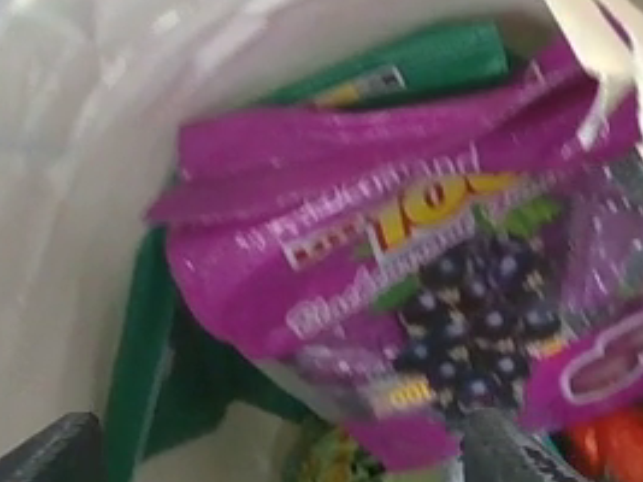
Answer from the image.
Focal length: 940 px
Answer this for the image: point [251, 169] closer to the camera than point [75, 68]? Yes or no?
no

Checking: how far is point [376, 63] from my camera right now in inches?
around 9.9 in

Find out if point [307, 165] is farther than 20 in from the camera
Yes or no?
no

